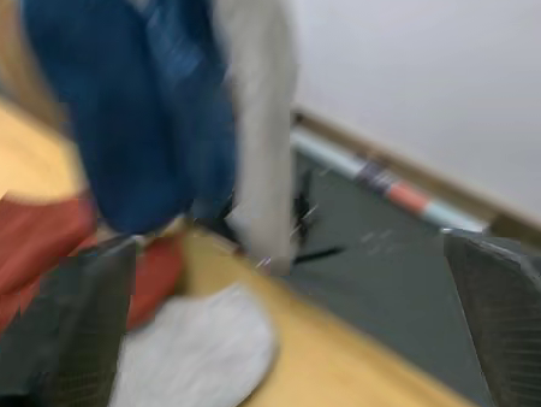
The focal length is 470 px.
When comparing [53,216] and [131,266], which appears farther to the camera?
[53,216]

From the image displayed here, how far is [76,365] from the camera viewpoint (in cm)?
6.7

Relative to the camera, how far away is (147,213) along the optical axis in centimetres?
30.9

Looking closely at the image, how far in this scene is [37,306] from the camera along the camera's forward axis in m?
0.069

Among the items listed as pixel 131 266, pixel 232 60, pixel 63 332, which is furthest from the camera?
pixel 232 60

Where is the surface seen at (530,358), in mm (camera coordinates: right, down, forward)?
(41, 24, 76)

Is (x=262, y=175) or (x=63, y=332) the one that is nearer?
(x=63, y=332)

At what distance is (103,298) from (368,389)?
19.7cm

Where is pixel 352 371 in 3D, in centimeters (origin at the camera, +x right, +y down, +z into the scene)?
(4.3, 8.8, 25.0)

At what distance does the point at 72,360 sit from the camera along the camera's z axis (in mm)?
66

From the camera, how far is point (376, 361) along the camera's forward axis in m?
0.253

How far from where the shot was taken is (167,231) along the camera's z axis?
1.064 feet

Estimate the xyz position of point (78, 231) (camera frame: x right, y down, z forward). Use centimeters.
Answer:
(-13.4, 2.0, 32.4)

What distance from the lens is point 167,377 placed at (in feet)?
0.801

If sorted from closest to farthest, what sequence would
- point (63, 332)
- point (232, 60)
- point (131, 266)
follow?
1. point (63, 332)
2. point (131, 266)
3. point (232, 60)

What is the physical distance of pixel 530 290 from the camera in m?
0.075

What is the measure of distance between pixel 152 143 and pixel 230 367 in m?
0.139

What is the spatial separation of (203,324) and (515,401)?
20.6 cm

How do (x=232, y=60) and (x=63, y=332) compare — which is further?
(x=232, y=60)

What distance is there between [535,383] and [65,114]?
0.244m

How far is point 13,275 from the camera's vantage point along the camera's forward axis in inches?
11.58

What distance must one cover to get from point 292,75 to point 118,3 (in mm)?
98

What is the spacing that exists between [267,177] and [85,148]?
0.105m
